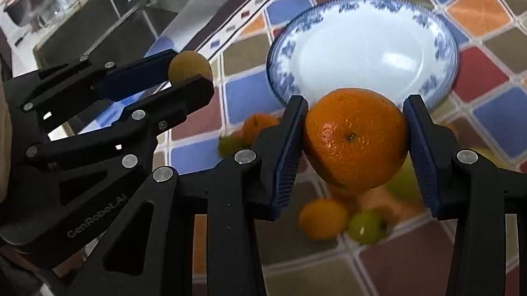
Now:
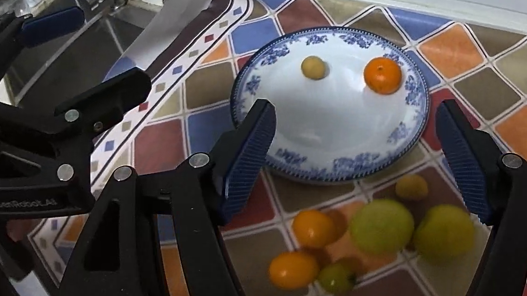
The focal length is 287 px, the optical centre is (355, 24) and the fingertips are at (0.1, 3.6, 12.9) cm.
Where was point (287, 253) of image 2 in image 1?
[317, 202]
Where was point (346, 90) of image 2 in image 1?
[378, 49]
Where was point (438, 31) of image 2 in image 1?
out of view
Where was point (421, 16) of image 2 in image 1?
out of view
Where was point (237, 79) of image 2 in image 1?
[273, 45]
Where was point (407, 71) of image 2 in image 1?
[436, 30]
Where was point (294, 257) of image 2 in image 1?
[324, 205]
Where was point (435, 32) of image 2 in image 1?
out of view
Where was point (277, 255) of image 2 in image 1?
[308, 203]
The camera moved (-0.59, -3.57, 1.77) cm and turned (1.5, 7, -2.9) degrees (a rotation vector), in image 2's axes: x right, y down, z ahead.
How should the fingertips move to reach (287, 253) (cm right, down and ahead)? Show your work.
Match in image 1: (317, 202)
Lens distortion: too large to triangulate
Estimated depth ≈ 15.8 cm
Right of the camera ≈ -5.1 cm
Down from the camera ≈ 17.0 cm
Offset = (right, down, depth) - fingertips = (-5.1, 17.0, 15.8) - (0.1, 3.6, 12.9) = (-5.2, 13.4, 2.9) cm
Would the fingertips close on that exact spot? no
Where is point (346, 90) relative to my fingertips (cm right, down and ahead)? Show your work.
Match in image 1: (378, 49)
Lens distortion: small
Without the rotation = (378, 49) rotated by (-1.5, -7, 2.9) degrees = (341, 57)
Shift in y = 57 - 90 = -33 px
Pixels from centre = 57 - 24 = 33 px
Depth = (focal length × move down - pixels from centre × move ahead) / shift = (287 × (-3.57) - 33 × 1.77) / (-33) = (-1024.59 - 58.41) / (-33) = -1083 / (-33) = 32.8 cm
Right of the camera ≈ -1.1 cm
Down from the camera ≈ 7.7 cm
Offset = (right, down, depth) - fingertips = (-1.1, 7.7, 32.8) - (0.1, 3.6, 12.9) = (-1.2, 4.1, 19.9) cm
Would the fingertips close on that exact spot? no
